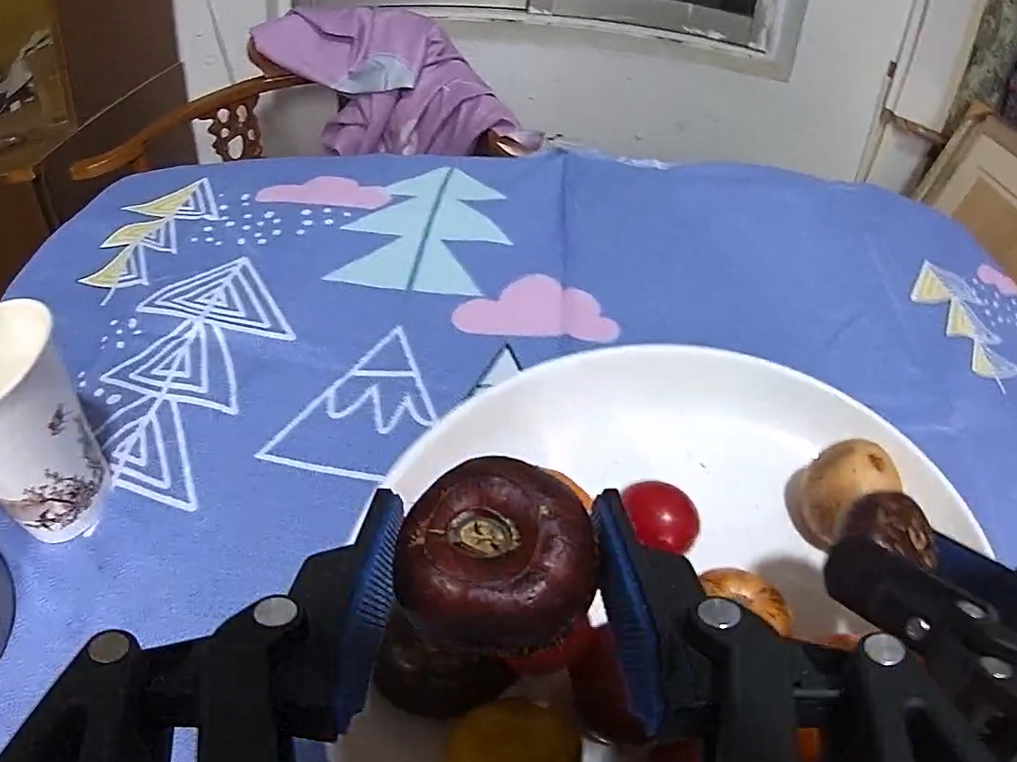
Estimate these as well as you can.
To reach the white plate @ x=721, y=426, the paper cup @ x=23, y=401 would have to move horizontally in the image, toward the right.
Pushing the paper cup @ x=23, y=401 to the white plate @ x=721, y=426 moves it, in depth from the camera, farther
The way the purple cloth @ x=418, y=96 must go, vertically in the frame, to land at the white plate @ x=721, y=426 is down.
